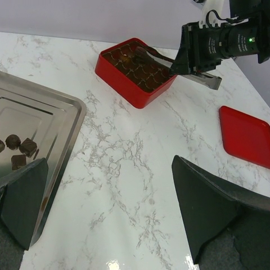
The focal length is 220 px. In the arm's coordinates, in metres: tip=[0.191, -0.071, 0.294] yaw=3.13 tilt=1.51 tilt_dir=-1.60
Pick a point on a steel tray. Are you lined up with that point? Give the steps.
Steel tray: at (29, 107)
Spot straight below the gripper: (64, 242)
Offset right in the picture ≈ -0.112 m
Offset up in the picture ≈ 0.277 m
Picture right, in the arm's axes = (cos(yaw), sin(yaw)) = (cos(3.13), sin(3.13)) = (-1.000, 0.012)
Picture up, in the arm's axes = (-sin(yaw), cos(yaw)) = (-0.012, -1.000)
Move = offset right · picture right + offset up · picture up = -0.112 · (-1.000, 0.012) + 0.277 · (-0.012, -1.000) = (0.109, -0.278) m
Target = tip + move = (0.191, -0.071) + (0.109, -0.278) = (0.300, -0.349) m
Length of the move = √(0.109² + (-0.278)²) = 0.299 m
Lined up (within 0.02 m)? 0.299 ≥ 0.02, so no
